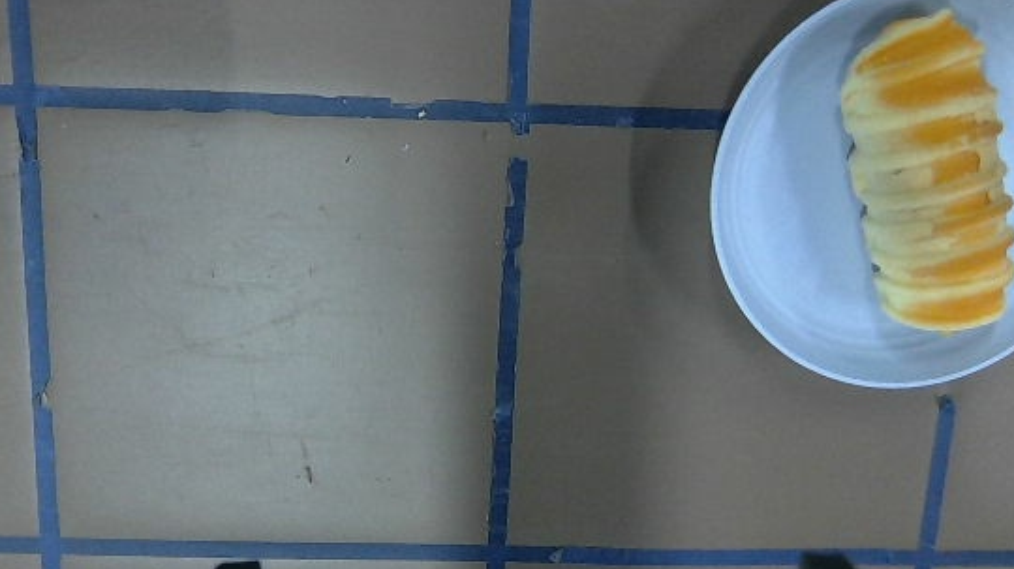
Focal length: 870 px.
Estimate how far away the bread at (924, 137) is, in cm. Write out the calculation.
Actual size ≈ 14.9 cm
Edges: (908, 19), (951, 331)
Size in pixels = √((951 - 908)² + (331 - 19)²) = 315 px
Distance = focal length × actual size / size in pixels = 870 × 14.9 / 315 = 41.2 cm
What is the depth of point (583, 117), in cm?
43.2
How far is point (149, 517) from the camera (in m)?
0.469
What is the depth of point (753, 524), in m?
0.483
